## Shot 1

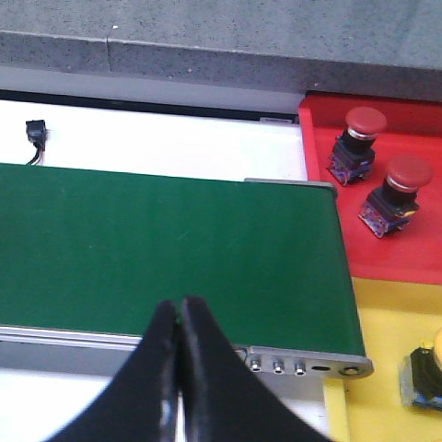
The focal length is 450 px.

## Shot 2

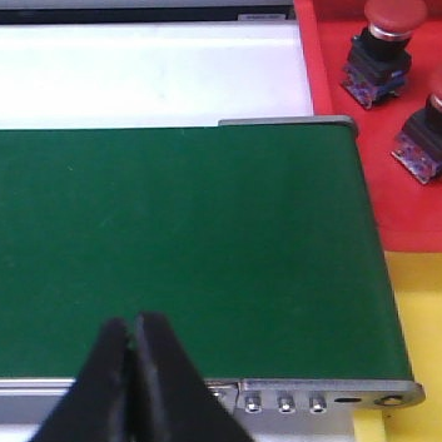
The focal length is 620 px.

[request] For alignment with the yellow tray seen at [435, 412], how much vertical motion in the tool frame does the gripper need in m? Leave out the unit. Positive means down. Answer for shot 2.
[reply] 0.148
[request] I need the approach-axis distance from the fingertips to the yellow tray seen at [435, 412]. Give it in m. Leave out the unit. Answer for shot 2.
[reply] 0.166
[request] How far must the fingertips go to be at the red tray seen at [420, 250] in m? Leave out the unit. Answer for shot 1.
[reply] 0.383
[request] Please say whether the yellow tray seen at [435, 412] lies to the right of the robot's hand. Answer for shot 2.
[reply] Yes.
